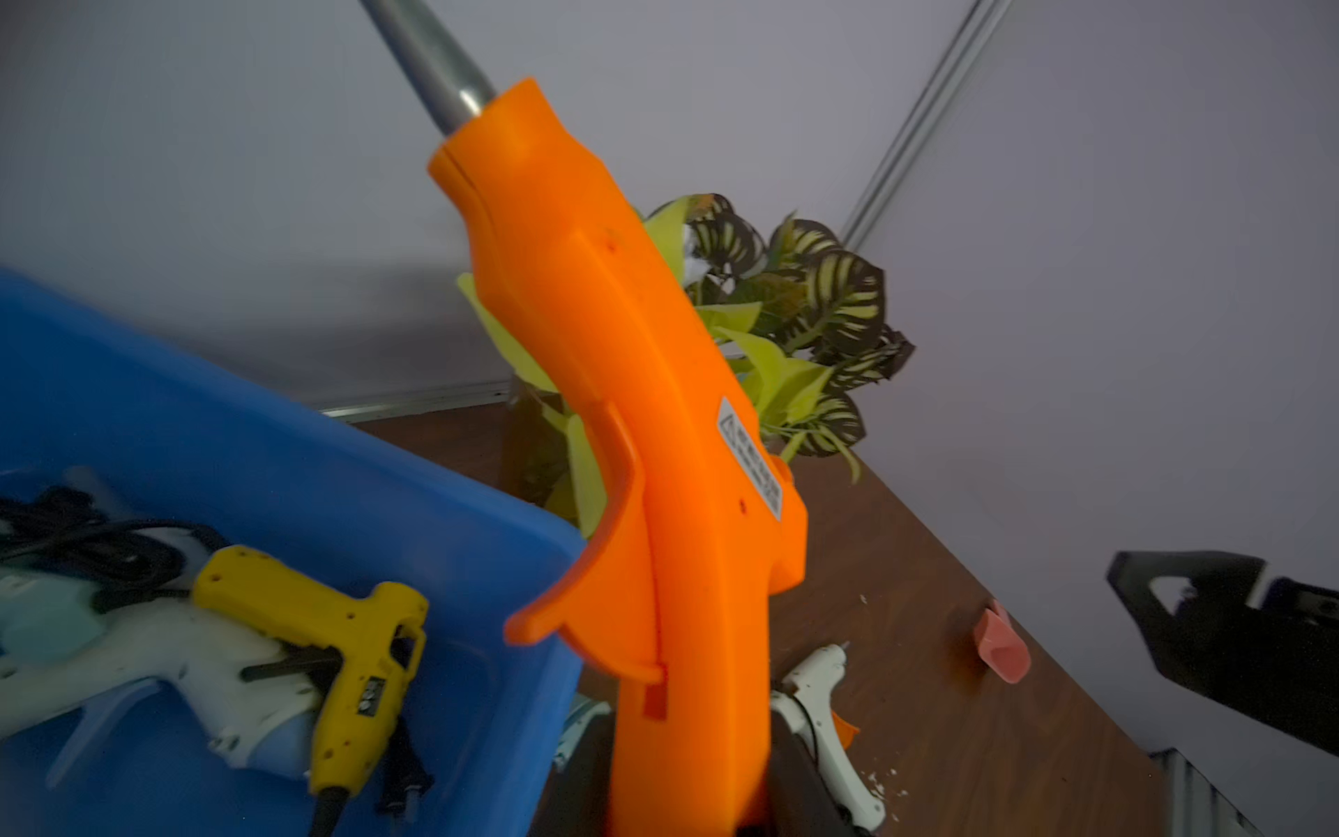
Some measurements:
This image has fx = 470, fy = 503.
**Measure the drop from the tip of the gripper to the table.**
The tips are 10 in up.

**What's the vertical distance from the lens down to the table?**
It's 14 in up.

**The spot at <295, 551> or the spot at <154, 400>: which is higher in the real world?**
It's the spot at <154, 400>.

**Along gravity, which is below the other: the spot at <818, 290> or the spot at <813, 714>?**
The spot at <813, 714> is lower.

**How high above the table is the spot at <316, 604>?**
It's 2 in up.

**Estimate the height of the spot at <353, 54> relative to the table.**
It's 10 in up.

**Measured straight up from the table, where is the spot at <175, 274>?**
It's 4 in up.

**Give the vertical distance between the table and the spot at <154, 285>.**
It's 4 in up.

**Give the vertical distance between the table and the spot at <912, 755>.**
It's 0 in up.

